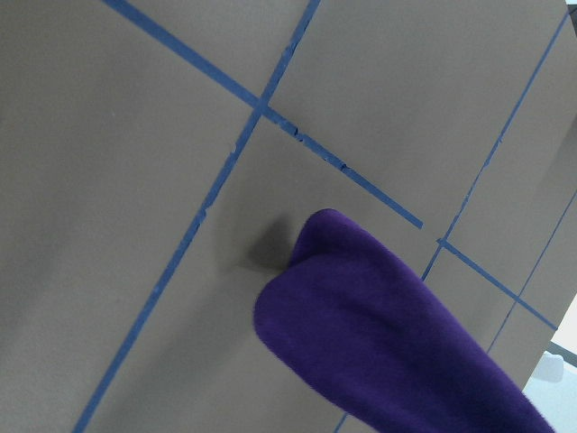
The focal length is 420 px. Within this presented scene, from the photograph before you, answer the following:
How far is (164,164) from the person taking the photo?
334 millimetres

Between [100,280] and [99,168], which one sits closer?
[99,168]

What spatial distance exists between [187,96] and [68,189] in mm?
112

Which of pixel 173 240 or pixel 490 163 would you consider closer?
pixel 173 240

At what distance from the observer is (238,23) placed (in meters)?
0.333

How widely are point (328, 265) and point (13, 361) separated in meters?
0.270

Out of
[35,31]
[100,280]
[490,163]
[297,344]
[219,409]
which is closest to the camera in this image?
[35,31]

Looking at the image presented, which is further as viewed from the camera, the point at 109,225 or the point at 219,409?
the point at 219,409

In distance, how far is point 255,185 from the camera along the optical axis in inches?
15.53

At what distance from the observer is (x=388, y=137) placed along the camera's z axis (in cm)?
48.4

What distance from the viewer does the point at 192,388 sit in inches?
16.99

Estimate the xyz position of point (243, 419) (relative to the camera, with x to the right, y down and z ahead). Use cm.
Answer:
(-5.3, 23.7, 49.8)

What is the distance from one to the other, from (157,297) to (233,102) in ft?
0.597

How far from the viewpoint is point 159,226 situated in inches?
13.77

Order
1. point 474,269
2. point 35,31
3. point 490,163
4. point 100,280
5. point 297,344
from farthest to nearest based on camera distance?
point 474,269 > point 490,163 > point 297,344 > point 100,280 > point 35,31

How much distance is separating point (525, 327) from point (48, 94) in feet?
3.594

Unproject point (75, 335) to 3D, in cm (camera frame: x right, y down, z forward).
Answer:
(-17.2, 9.4, 33.7)

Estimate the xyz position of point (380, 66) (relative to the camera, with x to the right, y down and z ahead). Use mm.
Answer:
(97, -160, 440)

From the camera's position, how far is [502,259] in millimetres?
794

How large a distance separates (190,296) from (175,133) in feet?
0.499

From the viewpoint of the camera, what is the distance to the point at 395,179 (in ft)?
1.700

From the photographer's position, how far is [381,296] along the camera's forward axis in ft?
1.249

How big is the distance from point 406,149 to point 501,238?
1.204 ft
